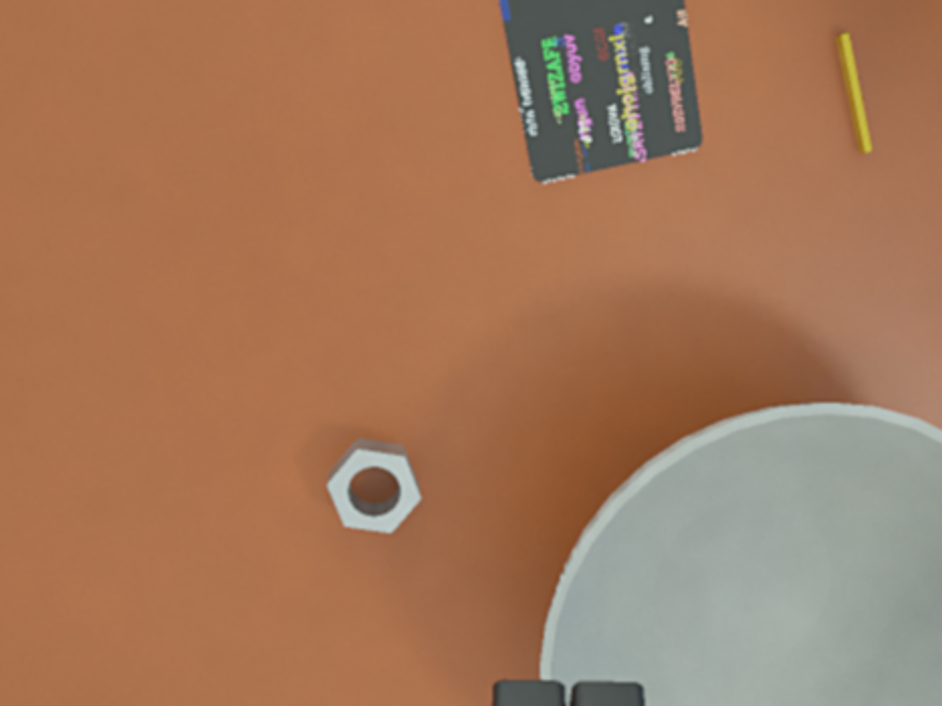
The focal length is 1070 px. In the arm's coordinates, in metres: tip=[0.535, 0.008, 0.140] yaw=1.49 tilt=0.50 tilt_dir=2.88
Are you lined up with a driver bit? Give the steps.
Driver bit: pixel (854, 91)
Going straight down, the gripper lands at: (453, 361)
Error right in the picture ≈ 0.120 m
Error up in the picture ≈ 0.087 m
Picture right, in the arm's axes = (cos(yaw), sin(yaw)) = (cos(1.49), sin(1.49)) = (0.081, 0.997)
Picture up, in the arm's axes = (-sin(yaw), cos(yaw)) = (-0.997, 0.081)
Move = error right × picture right + error up × picture up = 0.120 × (0.081, 0.997) + 0.087 × (-0.997, 0.081) = (-0.077, 0.127) m
Goal = tip + move = (0.535, 0.008) + (-0.077, 0.127) = (0.458, 0.135) m
Length of the move = √((-0.077)² + 0.127²) = 0.149 m
Lined up (within 0.02 m)? 0.149 ≥ 0.02, so no
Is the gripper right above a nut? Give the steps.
Nut: pixel (374, 511)
Going straight down, the gripper lands at: (453, 361)
Error right in the picture ≈ -0.025 m
Error up in the picture ≈ -0.047 m
Picture right, in the arm's axes = (cos(yaw), sin(yaw)) = (cos(1.49), sin(1.49)) = (0.081, 0.997)
Picture up, in the arm's axes = (-sin(yaw), cos(yaw)) = (-0.997, 0.081)
Move = error right × picture right + error up × picture up = -0.025 × (0.081, 0.997) + (-0.047) × (-0.997, 0.081) = (0.045, -0.029) m
Goal = tip + move = (0.535, 0.008) + (0.045, -0.029) = (0.580, -0.021) m
Length of the move = √(0.045² + (-0.029)²) = 0.054 m
Lined up (within 0.02 m)? 0.054 ≥ 0.02, so no
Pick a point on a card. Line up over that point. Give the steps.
Card: pixel (602, 81)
Going straight down, the gripper lands at: (453, 361)
Error right in the picture ≈ 0.042 m
Error up in the picture ≈ 0.086 m
Picture right, in the arm's axes = (cos(yaw), sin(yaw)) = (cos(1.49), sin(1.49)) = (0.081, 0.997)
Picture up, in the arm's axes = (-sin(yaw), cos(yaw)) = (-0.997, 0.081)
Move = error right × picture right + error up × picture up = 0.042 × (0.081, 0.997) + 0.086 × (-0.997, 0.081) = (-0.082, 0.049) m
Goal = tip + move = (0.535, 0.008) + (-0.082, 0.049) = (0.453, 0.057) m
Length of the move = √((-0.082)² + 0.049²) = 0.096 m
Already lined up (within 0.02 m)? 0.096 ≥ 0.02, so no
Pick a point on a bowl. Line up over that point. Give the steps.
Bowl: pixel (807, 628)
Going straight down, the gripper lands at: (453, 361)
Error right in the picture ≈ 0.129 m
Error up in the picture ≈ -0.094 m
Picture right, in the arm's axes = (cos(yaw), sin(yaw)) = (cos(1.49), sin(1.49)) = (0.081, 0.997)
Picture up, in the arm's axes = (-sin(yaw), cos(yaw)) = (-0.997, 0.081)
Move = error right × picture right + error up × picture up = 0.129 × (0.081, 0.997) + (-0.094) × (-0.997, 0.081) = (0.104, 0.121) m
Goal = tip + move = (0.535, 0.008) + (0.104, 0.121) = (0.639, 0.129) m
Length of the move = √(0.104² + 0.121²) = 0.160 m
Already lined up (within 0.02 m)? 0.160 ≥ 0.02, so no
